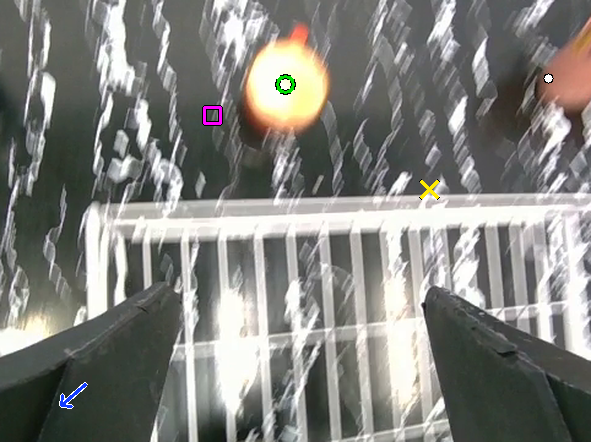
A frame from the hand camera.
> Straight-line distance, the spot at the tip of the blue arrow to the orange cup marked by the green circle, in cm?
It's about 32.8 cm.
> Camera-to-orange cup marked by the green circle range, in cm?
37.6 cm, roughly.
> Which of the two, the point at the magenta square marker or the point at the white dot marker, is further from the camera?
The point at the white dot marker is the more distant one.
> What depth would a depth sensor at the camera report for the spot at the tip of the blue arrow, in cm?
7.9 cm from the camera.
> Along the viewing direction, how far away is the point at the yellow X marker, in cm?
The camera is 46.1 cm from the point at the yellow X marker.
